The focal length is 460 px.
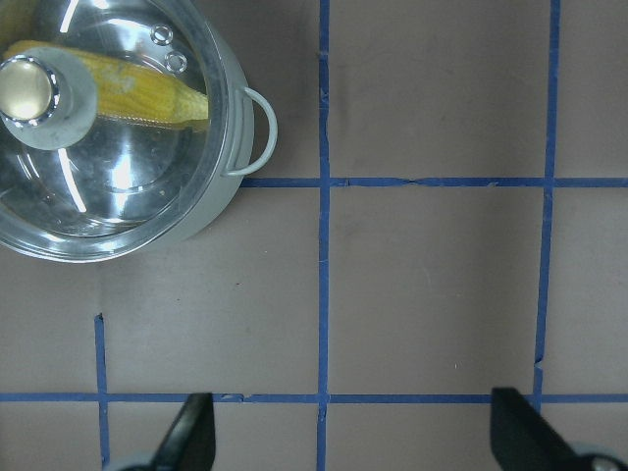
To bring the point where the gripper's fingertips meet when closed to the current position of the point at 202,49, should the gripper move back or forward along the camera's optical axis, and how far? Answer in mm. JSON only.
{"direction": "forward", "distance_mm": 187}

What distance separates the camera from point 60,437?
512 millimetres

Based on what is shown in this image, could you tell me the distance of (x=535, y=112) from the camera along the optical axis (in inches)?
18.63

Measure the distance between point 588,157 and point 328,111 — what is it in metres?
0.276

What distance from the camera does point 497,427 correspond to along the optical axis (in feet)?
0.464

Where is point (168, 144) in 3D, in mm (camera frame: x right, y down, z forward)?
(-143, -88, 442)

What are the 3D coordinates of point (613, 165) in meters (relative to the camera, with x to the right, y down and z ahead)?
(0.312, -0.074, 0.477)

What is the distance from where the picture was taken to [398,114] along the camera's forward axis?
47.5cm

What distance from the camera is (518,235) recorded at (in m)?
0.486

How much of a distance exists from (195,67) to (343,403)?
374 mm

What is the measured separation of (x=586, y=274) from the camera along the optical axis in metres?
0.488

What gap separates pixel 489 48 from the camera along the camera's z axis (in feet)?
1.536

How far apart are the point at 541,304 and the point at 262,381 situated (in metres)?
0.314

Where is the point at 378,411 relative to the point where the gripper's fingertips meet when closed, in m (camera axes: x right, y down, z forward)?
(0.057, 0.137, 0.345)

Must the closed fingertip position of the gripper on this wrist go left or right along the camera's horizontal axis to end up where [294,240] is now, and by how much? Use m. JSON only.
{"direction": "left", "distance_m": 0.034}

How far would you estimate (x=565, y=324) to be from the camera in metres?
0.494

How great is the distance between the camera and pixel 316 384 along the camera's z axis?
0.503 m

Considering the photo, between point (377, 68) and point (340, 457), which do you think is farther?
point (340, 457)

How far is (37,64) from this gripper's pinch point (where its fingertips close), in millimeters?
281

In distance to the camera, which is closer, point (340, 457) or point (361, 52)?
point (361, 52)

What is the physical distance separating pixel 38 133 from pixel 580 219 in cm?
50.2

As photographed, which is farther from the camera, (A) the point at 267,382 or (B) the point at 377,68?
(A) the point at 267,382

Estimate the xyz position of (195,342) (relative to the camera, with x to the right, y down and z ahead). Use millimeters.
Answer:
(-132, 118, 501)

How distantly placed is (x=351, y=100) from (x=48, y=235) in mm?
309

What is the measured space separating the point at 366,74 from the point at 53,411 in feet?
1.656
